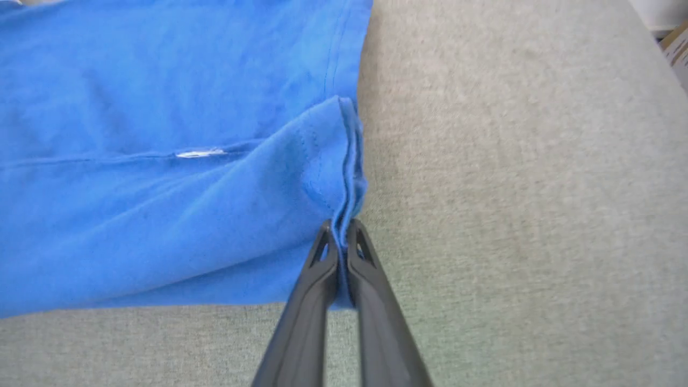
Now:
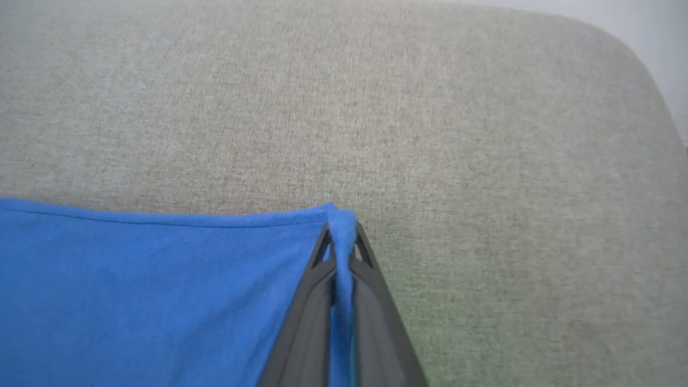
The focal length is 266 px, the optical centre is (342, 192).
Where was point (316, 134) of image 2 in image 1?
out of view
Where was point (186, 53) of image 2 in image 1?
out of view
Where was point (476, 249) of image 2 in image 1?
[436, 18]
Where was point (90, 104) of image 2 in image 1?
out of view
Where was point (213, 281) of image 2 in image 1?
[249, 47]
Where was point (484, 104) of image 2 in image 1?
out of view
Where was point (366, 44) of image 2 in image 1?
out of view
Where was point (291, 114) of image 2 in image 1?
out of view
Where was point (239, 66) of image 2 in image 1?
out of view
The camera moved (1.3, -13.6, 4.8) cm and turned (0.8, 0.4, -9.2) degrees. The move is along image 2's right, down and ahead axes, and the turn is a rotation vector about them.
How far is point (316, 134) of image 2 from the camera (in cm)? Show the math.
Match in image 1: out of view, so can't triangulate
Estimated depth ≈ 15.7 cm
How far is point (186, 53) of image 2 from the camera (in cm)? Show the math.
Match in image 1: out of view, so can't triangulate
Estimated depth ≈ 18.1 cm
